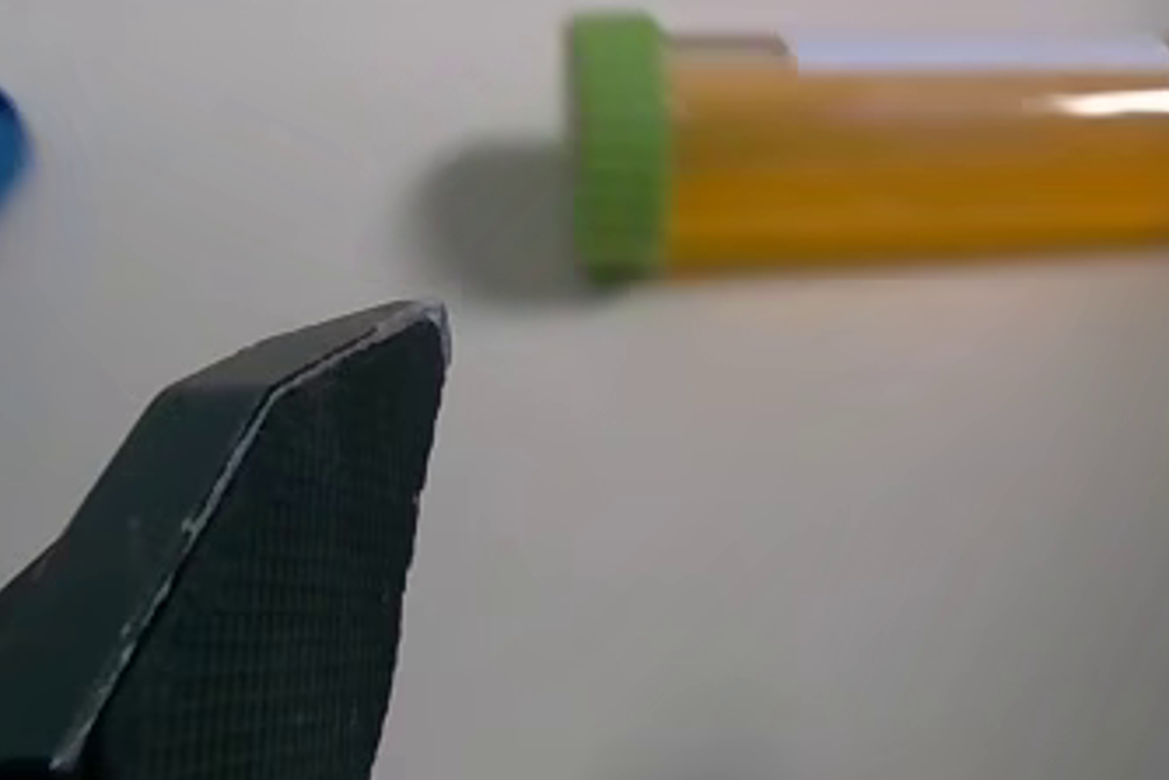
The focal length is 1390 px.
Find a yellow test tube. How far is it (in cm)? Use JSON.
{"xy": [764, 152], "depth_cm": 17.9}
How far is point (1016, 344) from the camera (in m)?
0.190
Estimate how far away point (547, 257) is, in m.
0.191
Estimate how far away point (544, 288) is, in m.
0.187
